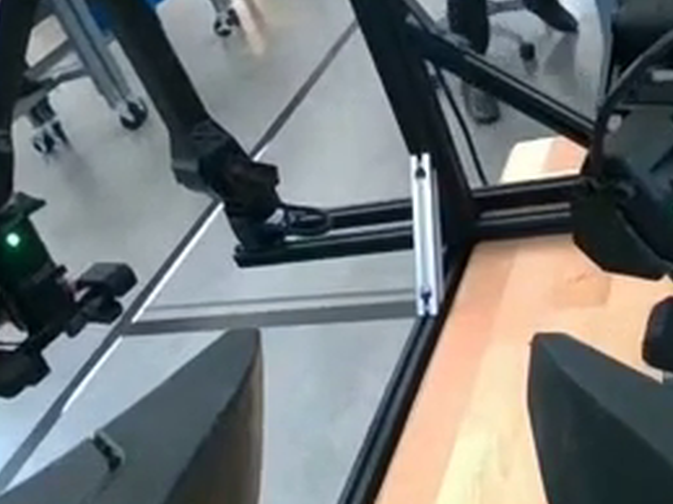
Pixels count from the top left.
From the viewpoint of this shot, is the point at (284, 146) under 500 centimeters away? yes
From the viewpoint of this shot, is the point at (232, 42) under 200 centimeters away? no
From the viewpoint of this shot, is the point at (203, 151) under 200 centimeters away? yes
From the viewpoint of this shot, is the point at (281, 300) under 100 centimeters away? no
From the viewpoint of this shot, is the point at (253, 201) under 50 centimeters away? no
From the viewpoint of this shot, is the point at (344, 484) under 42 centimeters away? no
